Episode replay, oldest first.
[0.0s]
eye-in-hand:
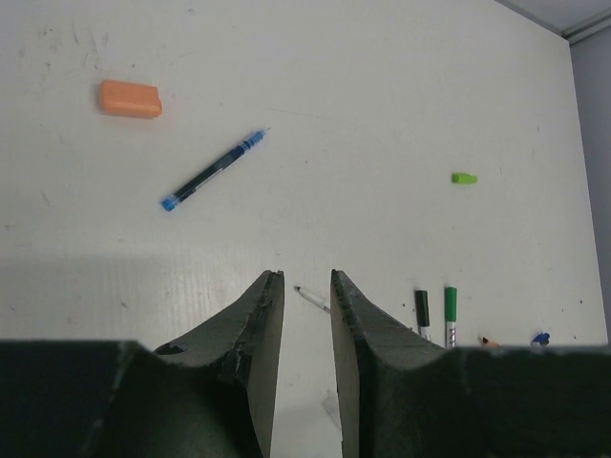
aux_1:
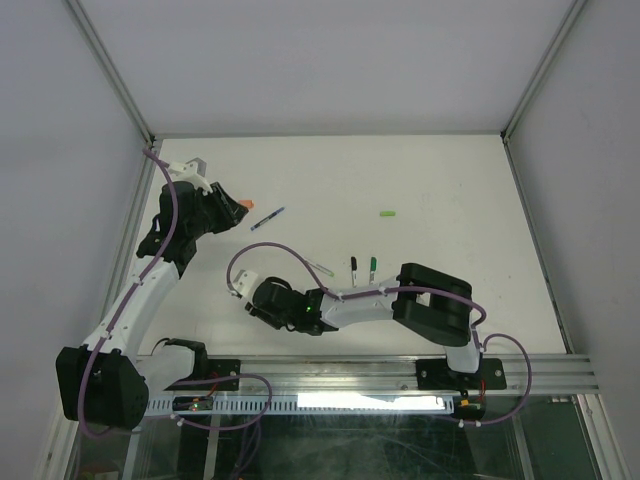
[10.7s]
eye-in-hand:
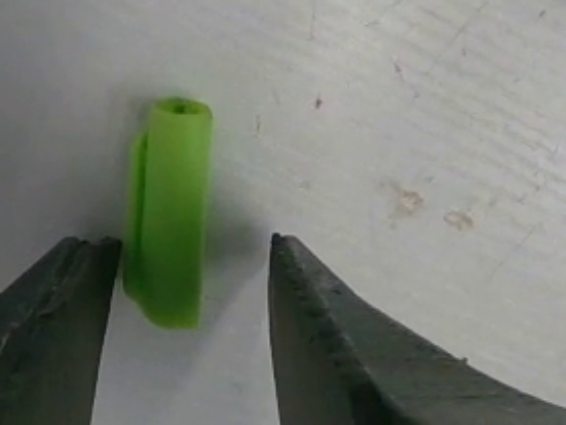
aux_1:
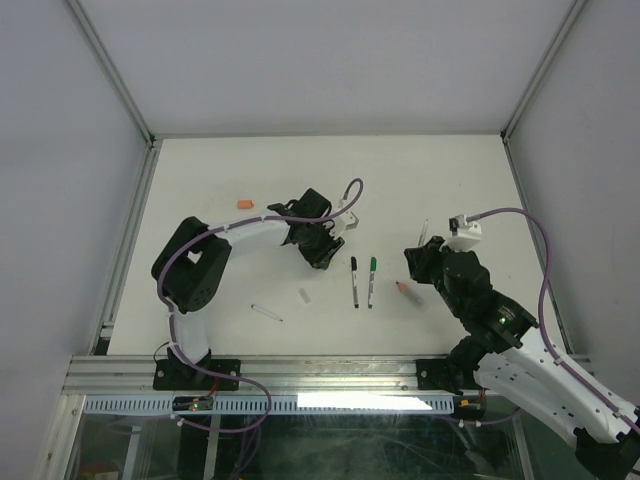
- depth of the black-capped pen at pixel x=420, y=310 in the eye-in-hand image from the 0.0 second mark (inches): 17
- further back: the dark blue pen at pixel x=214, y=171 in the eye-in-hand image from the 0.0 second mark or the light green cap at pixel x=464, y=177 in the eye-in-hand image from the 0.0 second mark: light green cap
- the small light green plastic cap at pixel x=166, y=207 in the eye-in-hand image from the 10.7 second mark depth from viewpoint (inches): 6
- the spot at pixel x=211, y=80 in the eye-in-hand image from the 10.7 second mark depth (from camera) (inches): 6
